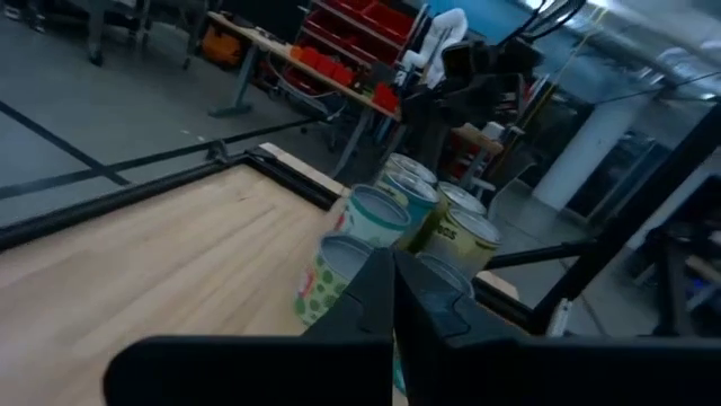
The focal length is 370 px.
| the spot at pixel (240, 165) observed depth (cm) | 80 |
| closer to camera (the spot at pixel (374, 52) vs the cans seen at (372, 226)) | cans seen at (372, 226) |
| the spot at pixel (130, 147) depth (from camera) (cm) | 230 |
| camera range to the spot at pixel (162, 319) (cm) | 40 |
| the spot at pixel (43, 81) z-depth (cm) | 246 |
